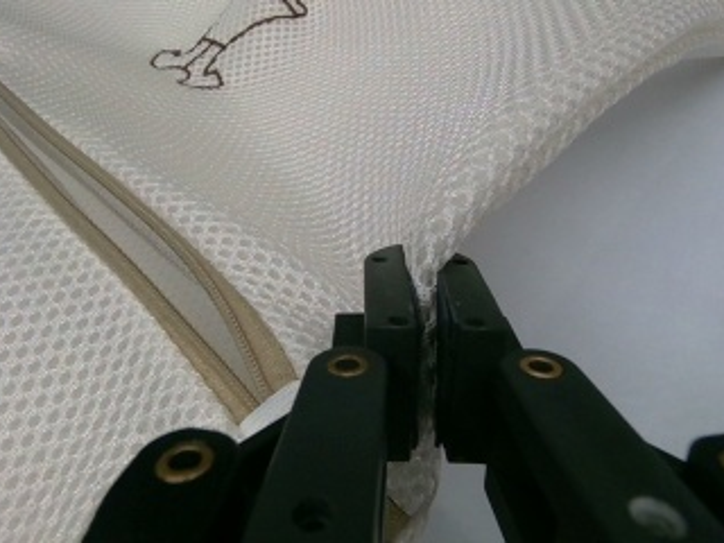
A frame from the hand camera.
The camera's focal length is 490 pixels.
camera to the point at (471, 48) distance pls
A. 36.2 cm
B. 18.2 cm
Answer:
B. 18.2 cm
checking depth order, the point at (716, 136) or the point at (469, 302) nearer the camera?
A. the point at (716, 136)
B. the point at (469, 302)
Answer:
B. the point at (469, 302)
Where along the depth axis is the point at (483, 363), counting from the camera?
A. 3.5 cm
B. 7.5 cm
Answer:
B. 7.5 cm
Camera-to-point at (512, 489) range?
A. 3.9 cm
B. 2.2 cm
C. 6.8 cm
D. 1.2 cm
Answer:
C. 6.8 cm
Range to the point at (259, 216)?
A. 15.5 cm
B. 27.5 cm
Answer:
A. 15.5 cm
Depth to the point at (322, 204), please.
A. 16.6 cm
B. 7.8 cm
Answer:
A. 16.6 cm
